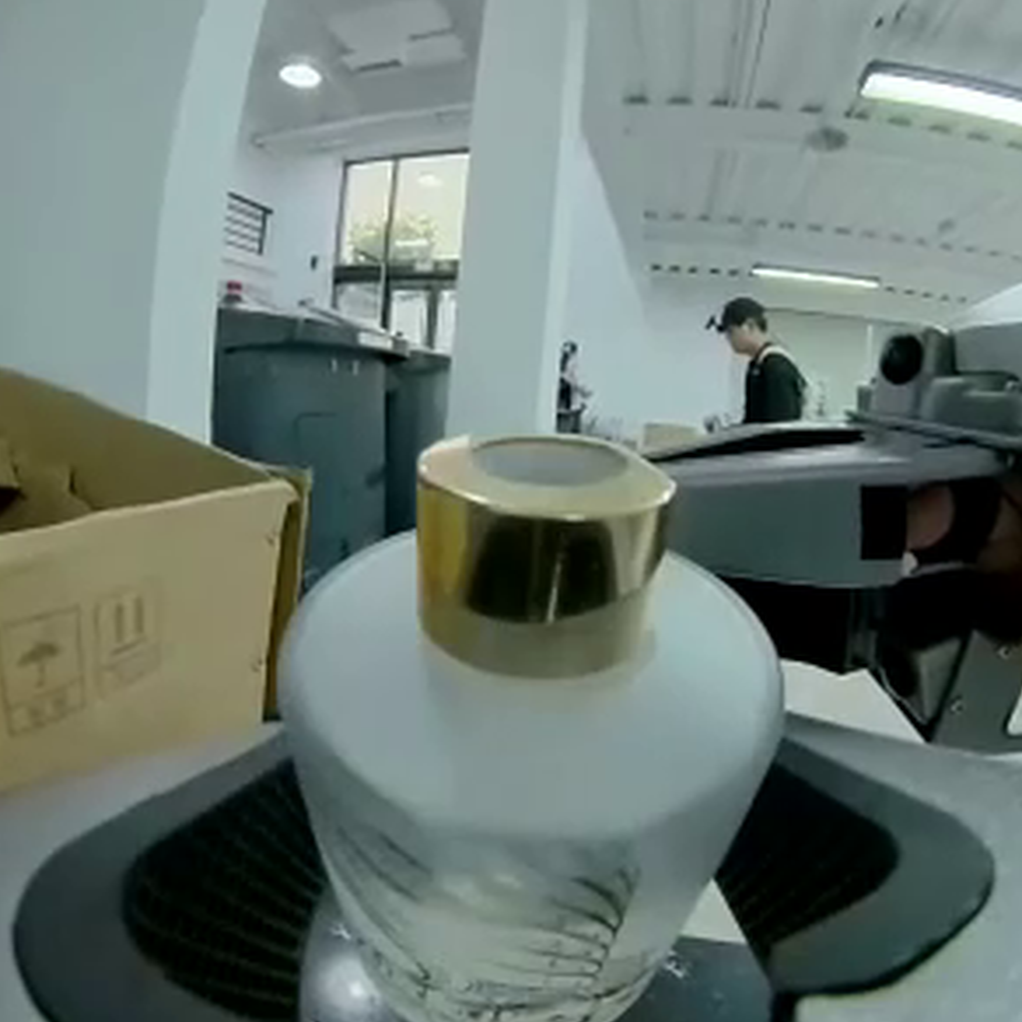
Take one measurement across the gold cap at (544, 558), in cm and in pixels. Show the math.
Actual size ≈ 3.5 cm
Edges: (421, 558), (659, 558)
Apparent size = 659 - 421 = 238 px
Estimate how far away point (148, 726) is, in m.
0.30
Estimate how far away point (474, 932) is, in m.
0.07
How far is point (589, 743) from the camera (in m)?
0.07
